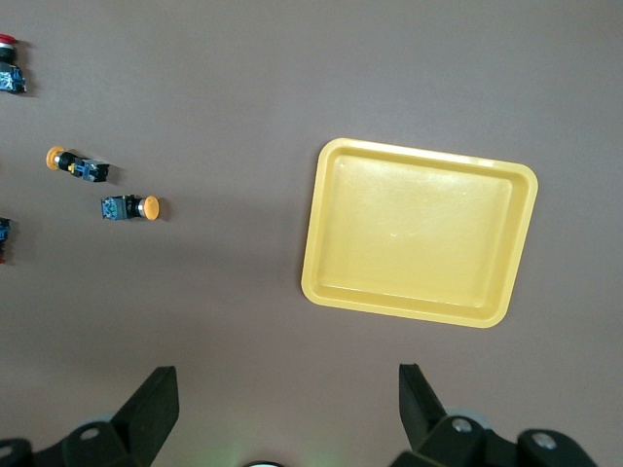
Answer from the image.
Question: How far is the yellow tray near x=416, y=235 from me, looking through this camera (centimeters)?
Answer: about 61.0cm

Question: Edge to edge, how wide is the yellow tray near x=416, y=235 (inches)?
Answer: about 13.1in

